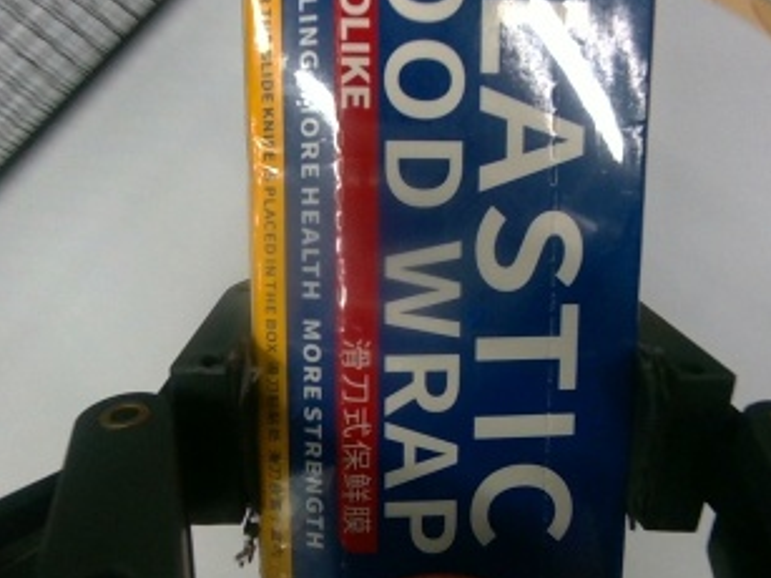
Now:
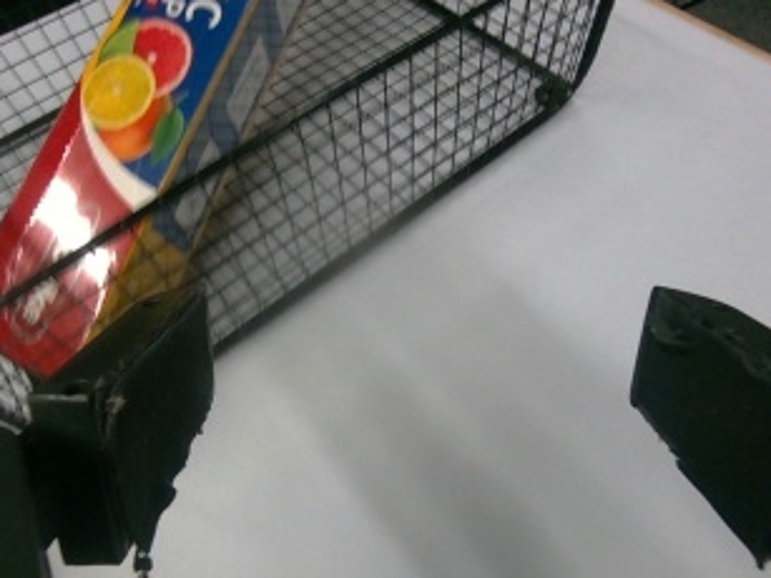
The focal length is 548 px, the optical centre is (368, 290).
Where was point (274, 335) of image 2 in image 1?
out of view
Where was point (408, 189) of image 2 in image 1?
[71, 66]
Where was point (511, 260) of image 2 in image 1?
[177, 129]
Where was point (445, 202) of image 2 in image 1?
[112, 74]
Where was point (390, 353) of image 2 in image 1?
[69, 243]
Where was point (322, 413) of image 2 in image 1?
[13, 310]
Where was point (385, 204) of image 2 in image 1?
[50, 88]
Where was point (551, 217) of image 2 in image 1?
[216, 75]
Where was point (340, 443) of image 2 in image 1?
[32, 334]
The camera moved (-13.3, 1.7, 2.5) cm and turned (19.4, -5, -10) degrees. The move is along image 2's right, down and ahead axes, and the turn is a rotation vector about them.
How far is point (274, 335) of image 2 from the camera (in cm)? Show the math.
Same point in image 1: out of view, so can't triangulate
Depth ≈ 25.3 cm
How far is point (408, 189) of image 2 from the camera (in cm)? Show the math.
Same point in image 1: (71, 66)
Lens distortion: small
Corrected for the turn = (71, 66) rotated by (-19.4, 5, 10) degrees = (174, 229)
Shift in x = 174 − 408 = -234 px
Pixels from centre = 174 − 368 = -194 px
Depth = (focal length × move right − pixels from centre × move ahead) / shift = (548 × (-13.3) − (-194) × 2.5) / (-234) = (-7288.4 − (-485)) / (-234) = -6803.4 / (-234) = 29.1 cm
